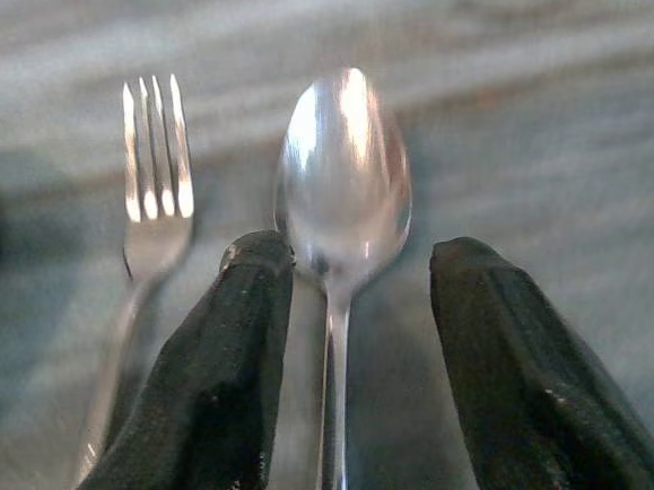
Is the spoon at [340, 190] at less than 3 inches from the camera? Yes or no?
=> No.
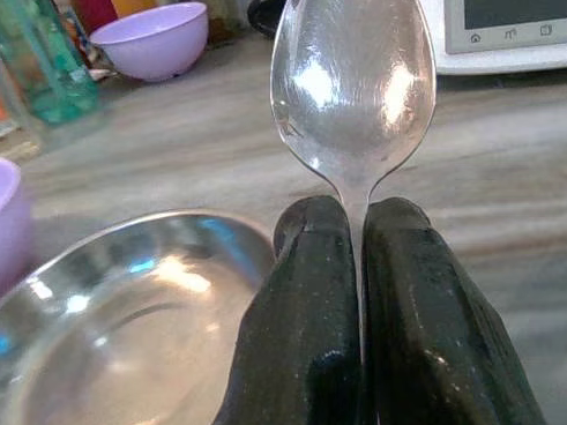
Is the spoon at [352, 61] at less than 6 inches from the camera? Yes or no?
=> Yes.
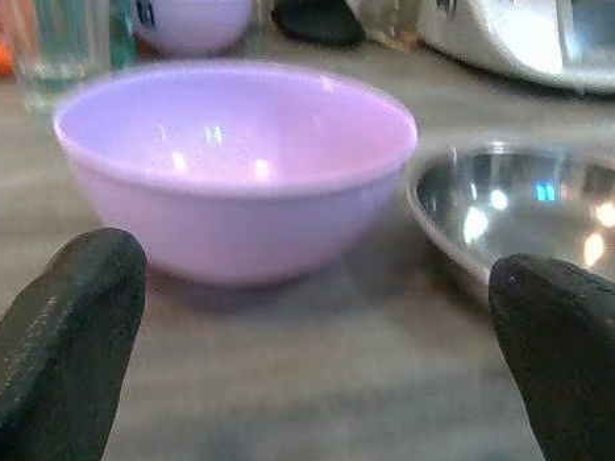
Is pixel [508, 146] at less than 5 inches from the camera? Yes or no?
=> No.
